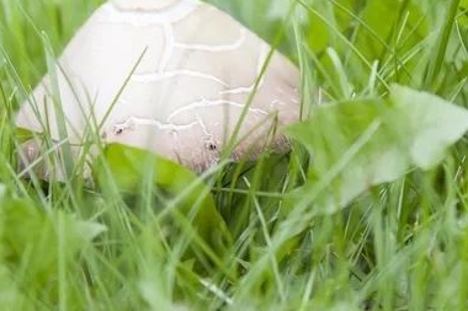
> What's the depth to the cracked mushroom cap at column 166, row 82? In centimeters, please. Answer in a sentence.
The range from the camera to the cracked mushroom cap at column 166, row 82 is 33.5 cm.
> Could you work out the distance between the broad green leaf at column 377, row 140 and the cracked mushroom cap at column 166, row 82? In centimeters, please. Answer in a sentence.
The distance of the broad green leaf at column 377, row 140 from the cracked mushroom cap at column 166, row 82 is about 7.1 cm.
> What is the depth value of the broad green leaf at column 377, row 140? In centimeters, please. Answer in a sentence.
The broad green leaf at column 377, row 140 lies at roughly 29.4 cm from the camera.
